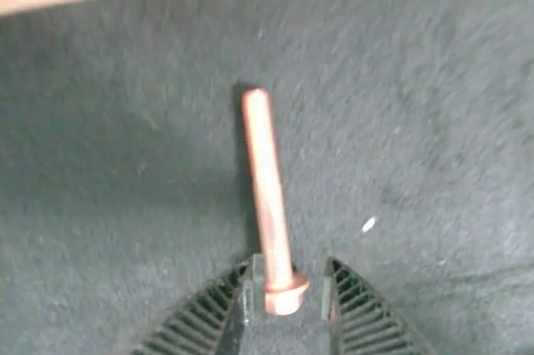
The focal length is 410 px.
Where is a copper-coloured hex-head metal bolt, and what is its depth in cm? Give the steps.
Location: (287, 284)
Edge pixels: (263, 90), (289, 314)
Span in pixels = sqrt((289 - 263)**2 + (314 - 90)**2) = 226 px
True span ~ 7.3 cm
Distance = focal length * true span / span in pixels = 410 * 7.3 / 226 = 13.2 cm
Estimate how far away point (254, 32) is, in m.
0.131
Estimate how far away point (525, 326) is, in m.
0.159
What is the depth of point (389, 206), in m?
0.147
